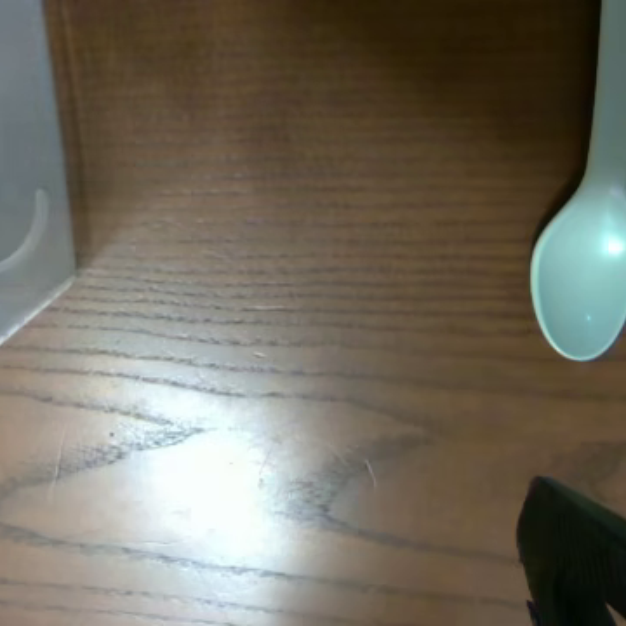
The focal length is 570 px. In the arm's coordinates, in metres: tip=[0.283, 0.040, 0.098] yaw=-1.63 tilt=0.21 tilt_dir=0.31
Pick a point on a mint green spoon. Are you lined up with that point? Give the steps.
Mint green spoon: pixel (590, 277)
Spot straight below the gripper: (266, 336)
Offset right in the picture ≈ 0.103 m
Offset up in the picture ≈ 0.026 m
Picture right, in the arm's axes = (cos(yaw), sin(yaw)) = (cos(-1.63), sin(-1.63)) = (-0.059, -0.998)
Picture up, in the arm's axes = (-sin(yaw), cos(yaw)) = (0.998, -0.059)
Move = offset right × picture right + offset up × picture up = 0.103 × (-0.059, -0.998) + 0.026 × (0.998, -0.059) = (0.020, -0.104) m
New position = tip + move = (0.283, 0.040) + (0.020, -0.104) = (0.303, -0.064) m
Length of the move = √(0.020² + (-0.104)²) = 0.106 m
Lined up (within 0.02 m)? 0.106 ≥ 0.02, so no
